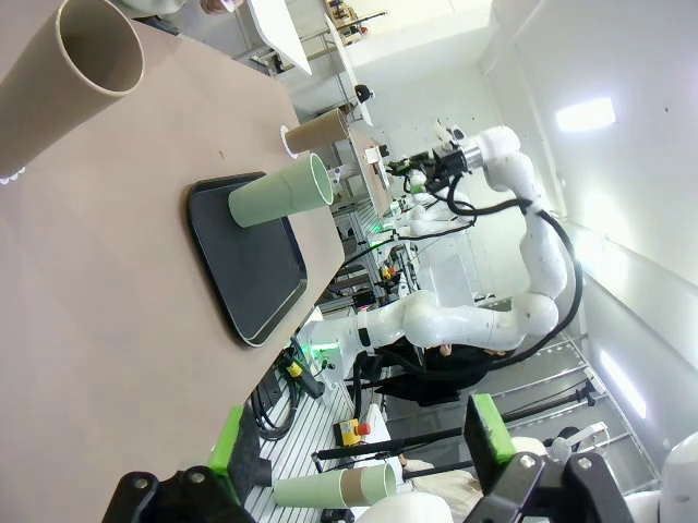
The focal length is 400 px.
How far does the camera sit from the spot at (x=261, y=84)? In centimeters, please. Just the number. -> 93.4
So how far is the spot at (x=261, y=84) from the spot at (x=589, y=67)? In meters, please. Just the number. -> 2.493
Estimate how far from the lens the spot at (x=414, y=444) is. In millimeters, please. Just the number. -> 759
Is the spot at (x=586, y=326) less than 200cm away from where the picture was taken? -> no
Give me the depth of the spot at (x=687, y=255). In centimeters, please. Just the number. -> 169.8
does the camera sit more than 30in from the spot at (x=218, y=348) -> no
